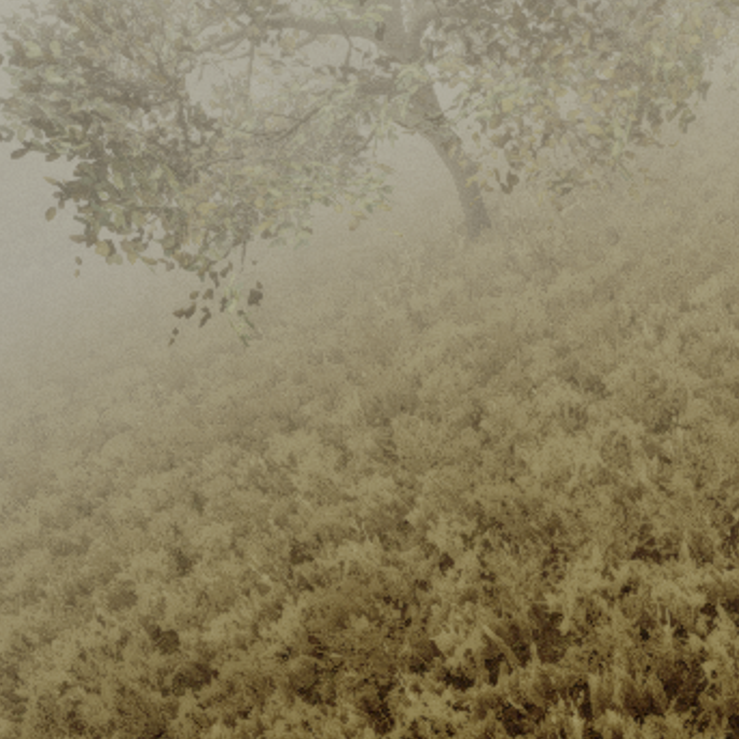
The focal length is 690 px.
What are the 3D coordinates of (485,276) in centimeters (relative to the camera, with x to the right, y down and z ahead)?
(197, -148, 1131)

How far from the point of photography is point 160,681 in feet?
20.4

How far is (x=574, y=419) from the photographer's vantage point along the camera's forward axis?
6.93 meters

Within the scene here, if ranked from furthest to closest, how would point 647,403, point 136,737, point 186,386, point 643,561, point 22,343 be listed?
point 22,343 > point 186,386 > point 647,403 > point 136,737 > point 643,561

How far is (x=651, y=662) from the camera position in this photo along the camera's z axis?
12.7 feet

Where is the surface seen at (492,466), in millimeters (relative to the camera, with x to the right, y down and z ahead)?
(1218, 956, 6542)

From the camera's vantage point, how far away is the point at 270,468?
9.11 meters

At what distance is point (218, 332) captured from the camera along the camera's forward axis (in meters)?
14.3

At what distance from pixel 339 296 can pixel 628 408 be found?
7.74 m

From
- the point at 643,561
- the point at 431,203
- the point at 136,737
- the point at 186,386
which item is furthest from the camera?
the point at 431,203

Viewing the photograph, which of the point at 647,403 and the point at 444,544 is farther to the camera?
the point at 647,403

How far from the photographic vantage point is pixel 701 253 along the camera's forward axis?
8.46m

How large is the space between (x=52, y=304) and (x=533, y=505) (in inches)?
1108

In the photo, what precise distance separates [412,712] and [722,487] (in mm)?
2944

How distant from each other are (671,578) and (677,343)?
11.1 ft

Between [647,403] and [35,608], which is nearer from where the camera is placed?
[647,403]

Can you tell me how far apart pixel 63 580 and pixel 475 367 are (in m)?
5.33

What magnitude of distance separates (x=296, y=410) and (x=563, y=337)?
14.0ft

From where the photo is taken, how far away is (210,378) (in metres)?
13.0

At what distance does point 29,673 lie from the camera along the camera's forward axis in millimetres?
7092

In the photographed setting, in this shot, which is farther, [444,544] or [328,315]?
[328,315]

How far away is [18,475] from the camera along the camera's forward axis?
39.6ft

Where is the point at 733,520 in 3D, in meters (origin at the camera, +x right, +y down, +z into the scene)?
(2.71, 1.12, 4.67)
